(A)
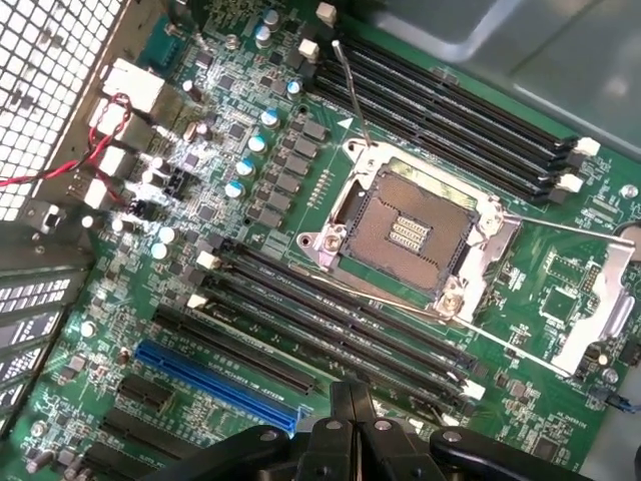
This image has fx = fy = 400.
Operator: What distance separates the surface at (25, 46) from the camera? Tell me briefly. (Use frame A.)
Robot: The depth at the surface at (25, 46) is 136 mm.
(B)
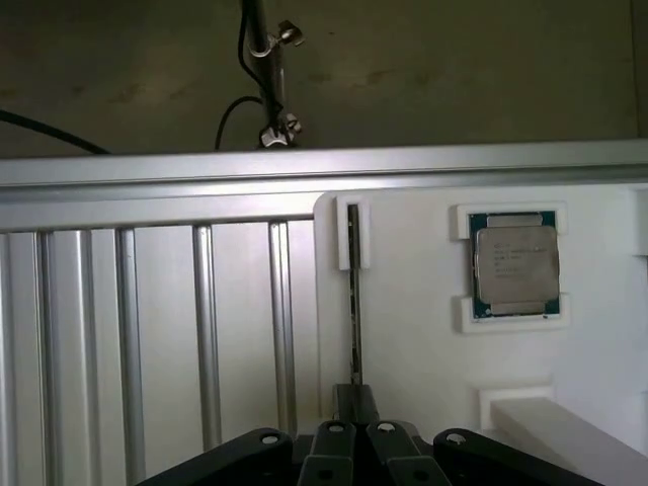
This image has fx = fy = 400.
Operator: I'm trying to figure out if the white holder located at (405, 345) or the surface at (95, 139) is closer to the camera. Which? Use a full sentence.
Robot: Of the white holder located at (405, 345) and the surface at (95, 139), the camera is closer to the white holder located at (405, 345).
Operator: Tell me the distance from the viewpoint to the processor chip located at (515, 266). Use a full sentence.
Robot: The processor chip located at (515, 266) has a depth from the camera of 198 mm.
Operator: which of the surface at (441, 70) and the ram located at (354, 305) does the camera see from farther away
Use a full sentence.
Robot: Looking at the surface at (441, 70) and the ram located at (354, 305), the one further back is the surface at (441, 70).
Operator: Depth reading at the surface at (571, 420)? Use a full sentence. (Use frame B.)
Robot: The distance between the lens and the surface at (571, 420) is 174 mm.
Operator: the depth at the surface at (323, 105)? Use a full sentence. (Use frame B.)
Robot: The z-distance from the camera to the surface at (323, 105) is 1090 mm.
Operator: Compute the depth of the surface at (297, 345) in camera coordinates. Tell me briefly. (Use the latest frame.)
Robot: The depth at the surface at (297, 345) is 211 mm.
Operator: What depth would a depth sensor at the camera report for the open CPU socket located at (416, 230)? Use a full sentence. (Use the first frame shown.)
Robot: The range from the camera to the open CPU socket located at (416, 230) is 213 mm.
